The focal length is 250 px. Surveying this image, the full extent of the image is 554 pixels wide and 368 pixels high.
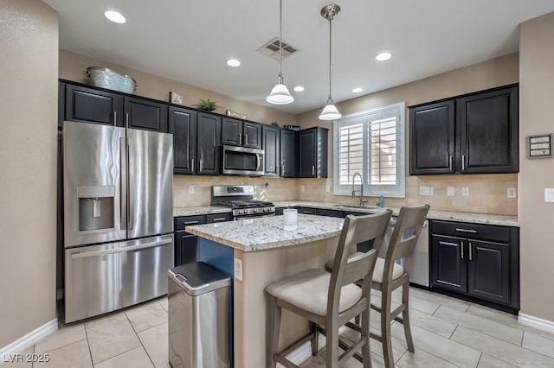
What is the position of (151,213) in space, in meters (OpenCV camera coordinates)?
(-1.40, 0.34, 2.82)

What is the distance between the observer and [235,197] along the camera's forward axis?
14.5 feet

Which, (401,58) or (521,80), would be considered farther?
(401,58)

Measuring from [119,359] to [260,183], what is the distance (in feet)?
11.3

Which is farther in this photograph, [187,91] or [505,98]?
[187,91]

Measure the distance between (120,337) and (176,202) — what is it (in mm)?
1933

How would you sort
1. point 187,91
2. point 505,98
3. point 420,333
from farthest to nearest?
1. point 187,91
2. point 505,98
3. point 420,333

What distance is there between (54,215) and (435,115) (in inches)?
170

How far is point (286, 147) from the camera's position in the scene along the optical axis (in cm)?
498

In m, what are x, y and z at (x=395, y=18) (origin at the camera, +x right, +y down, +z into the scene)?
(1.10, -1.55, 2.35)

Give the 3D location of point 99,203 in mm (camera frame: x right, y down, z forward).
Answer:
(-1764, 194, 2506)

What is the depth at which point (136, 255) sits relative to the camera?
8.86ft

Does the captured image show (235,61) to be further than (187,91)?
No

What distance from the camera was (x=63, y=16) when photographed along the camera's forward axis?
2340mm

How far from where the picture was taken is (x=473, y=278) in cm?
273

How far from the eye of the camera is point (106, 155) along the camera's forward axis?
2508 millimetres

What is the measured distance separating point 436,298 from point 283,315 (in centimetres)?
215

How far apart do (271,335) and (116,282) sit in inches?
75.2

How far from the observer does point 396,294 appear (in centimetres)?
299

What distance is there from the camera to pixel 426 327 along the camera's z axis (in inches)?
91.3

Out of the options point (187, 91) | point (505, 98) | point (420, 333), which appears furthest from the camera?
point (187, 91)

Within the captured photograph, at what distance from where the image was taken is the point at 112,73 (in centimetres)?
288

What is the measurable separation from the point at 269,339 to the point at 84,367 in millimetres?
1418
